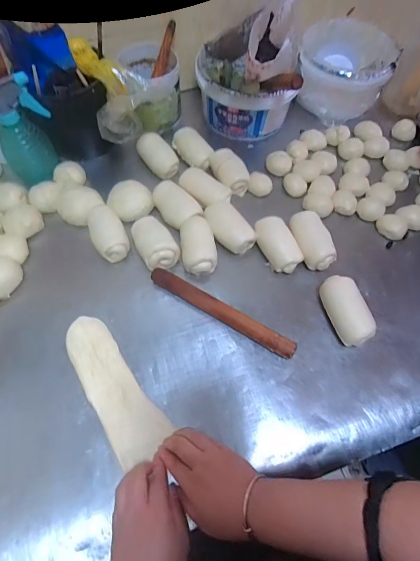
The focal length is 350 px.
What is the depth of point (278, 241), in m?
0.570
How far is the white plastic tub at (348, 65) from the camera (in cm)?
75.0
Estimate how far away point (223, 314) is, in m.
0.515
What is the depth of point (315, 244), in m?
0.575
